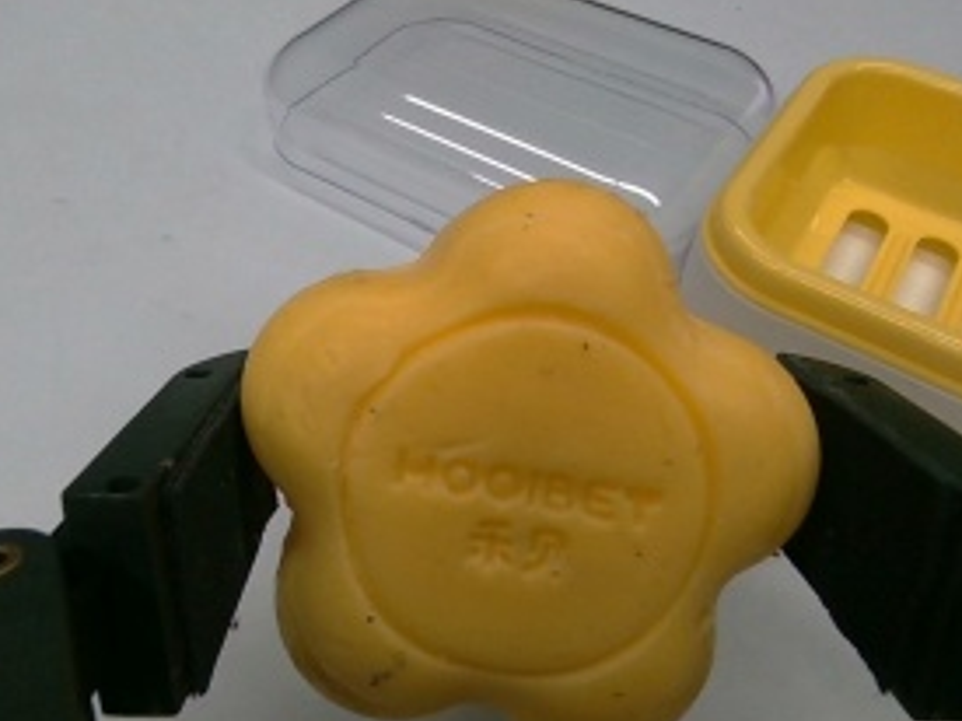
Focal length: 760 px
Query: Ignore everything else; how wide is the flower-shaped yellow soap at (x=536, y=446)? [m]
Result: The physical width of the flower-shaped yellow soap at (x=536, y=446) comes out to 0.052 metres.
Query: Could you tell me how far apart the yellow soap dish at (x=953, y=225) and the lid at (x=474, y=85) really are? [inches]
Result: Taking depth into account, the yellow soap dish at (x=953, y=225) and the lid at (x=474, y=85) are 5.6 inches apart.
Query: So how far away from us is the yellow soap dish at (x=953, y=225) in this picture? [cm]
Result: The depth of the yellow soap dish at (x=953, y=225) is 19.1 centimetres.
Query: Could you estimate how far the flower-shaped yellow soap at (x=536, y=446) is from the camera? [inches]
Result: The distance from the camera to the flower-shaped yellow soap at (x=536, y=446) is 2.8 inches.
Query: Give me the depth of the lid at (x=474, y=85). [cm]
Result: The distance from the camera to the lid at (x=474, y=85) is 24.5 centimetres.
